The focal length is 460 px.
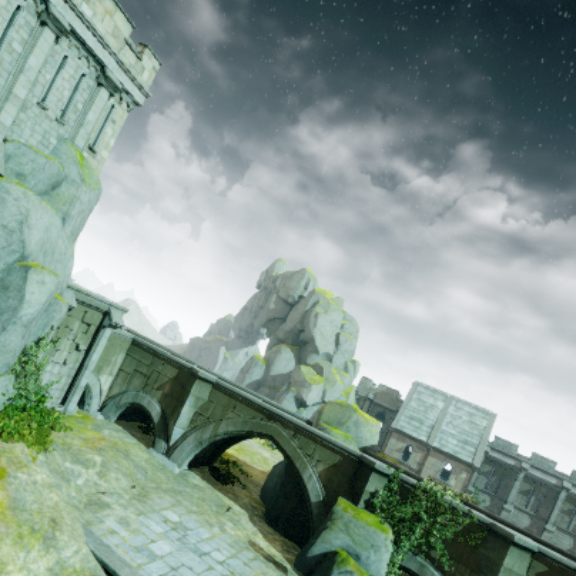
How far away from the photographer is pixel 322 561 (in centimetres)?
1698

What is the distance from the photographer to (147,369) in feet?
79.0

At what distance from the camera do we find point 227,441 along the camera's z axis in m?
24.9

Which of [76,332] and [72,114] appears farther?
[76,332]

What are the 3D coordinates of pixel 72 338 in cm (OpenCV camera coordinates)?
(-1040, 245, 2047)

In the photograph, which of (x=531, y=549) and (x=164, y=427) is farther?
(x=164, y=427)

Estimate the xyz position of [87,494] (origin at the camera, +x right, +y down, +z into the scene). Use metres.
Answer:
(-6.98, 7.18, 14.60)

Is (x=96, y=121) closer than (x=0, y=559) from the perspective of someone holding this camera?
No

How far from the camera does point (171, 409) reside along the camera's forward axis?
2294 centimetres

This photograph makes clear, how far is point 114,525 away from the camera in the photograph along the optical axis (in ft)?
44.4

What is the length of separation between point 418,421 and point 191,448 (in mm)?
34916

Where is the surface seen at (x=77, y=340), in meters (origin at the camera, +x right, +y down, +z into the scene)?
(-10.22, 2.54, 20.70)

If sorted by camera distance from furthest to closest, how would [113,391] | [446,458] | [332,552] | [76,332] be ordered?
[446,458]
[113,391]
[76,332]
[332,552]

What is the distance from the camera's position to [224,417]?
22.0 metres

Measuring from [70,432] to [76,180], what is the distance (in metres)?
11.2

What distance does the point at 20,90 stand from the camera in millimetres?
15404

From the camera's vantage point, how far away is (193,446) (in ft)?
71.9

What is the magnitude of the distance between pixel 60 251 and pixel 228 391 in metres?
10.4

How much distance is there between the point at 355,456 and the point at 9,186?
1722cm

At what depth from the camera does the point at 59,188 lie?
17114mm

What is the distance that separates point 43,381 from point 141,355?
19.0 feet

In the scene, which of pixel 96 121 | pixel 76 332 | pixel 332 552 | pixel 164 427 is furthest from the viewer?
pixel 164 427

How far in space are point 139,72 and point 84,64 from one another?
2.79 m
